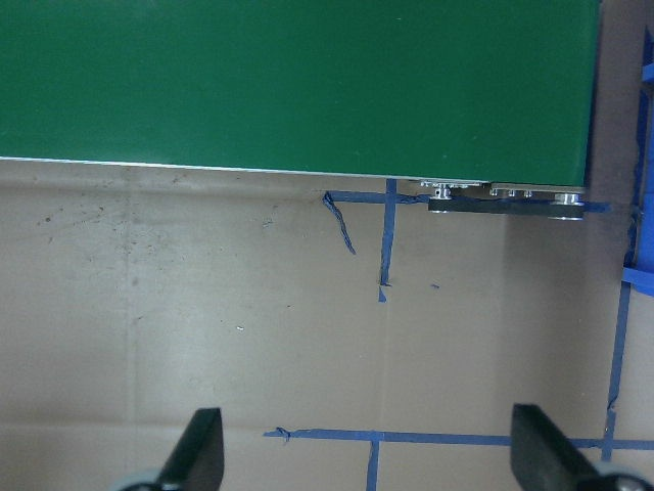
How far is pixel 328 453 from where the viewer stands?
48.3 cm

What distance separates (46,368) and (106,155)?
238mm

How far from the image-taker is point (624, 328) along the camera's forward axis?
1.553 ft

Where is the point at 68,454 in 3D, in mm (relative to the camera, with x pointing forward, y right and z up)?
(482, -265, -213)

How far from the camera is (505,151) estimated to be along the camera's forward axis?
38.6cm

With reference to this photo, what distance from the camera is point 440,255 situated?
0.465m

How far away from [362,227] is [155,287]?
21.1 cm

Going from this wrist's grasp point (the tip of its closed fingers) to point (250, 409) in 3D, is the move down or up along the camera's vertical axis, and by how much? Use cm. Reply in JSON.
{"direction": "down", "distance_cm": 10.7}

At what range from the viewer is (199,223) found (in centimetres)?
46.0

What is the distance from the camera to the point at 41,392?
0.475 meters

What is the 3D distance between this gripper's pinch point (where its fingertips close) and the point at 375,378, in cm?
32.7

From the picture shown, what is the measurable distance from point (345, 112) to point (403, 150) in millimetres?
56

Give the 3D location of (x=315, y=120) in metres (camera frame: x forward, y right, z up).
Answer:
(0.383, -0.011, 0.101)

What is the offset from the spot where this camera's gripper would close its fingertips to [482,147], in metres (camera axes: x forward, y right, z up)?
(0.225, 0.113, 0.137)

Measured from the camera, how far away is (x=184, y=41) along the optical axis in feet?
1.236

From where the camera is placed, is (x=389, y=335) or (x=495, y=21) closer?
(x=495, y=21)

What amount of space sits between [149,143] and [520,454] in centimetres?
34.7

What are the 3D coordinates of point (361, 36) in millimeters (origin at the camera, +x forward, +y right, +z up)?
(377, 25, 166)

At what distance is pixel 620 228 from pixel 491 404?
215 millimetres

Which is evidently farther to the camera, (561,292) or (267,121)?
(561,292)

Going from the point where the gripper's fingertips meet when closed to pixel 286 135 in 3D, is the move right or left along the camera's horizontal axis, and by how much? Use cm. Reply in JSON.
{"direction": "left", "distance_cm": 4.6}

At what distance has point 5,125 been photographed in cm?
38.0

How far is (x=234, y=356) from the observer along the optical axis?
0.473 metres

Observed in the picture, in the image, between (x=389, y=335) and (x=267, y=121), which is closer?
(x=267, y=121)

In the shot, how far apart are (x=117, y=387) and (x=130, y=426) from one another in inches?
1.66
